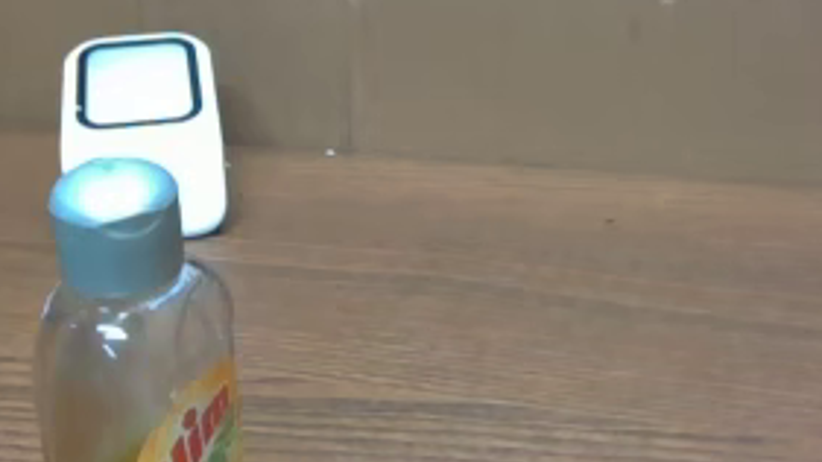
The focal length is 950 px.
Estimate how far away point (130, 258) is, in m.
0.23
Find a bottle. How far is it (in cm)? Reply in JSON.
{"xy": [138, 390], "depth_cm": 23.4}
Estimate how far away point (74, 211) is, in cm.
22.6
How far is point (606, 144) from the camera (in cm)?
60.9
